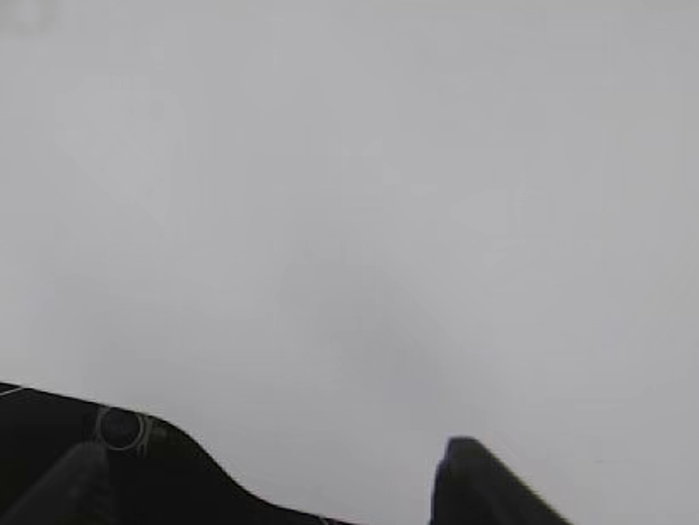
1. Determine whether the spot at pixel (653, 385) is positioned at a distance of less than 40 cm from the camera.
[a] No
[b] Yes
[b]
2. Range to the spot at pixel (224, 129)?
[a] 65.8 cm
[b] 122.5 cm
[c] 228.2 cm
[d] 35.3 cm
[d]
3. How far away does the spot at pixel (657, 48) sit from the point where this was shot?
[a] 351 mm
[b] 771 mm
[a]
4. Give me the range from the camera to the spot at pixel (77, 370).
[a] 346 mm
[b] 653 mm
[a]
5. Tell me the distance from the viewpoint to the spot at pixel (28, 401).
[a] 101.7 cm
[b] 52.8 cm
[a]
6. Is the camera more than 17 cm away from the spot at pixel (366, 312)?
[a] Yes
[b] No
[a]
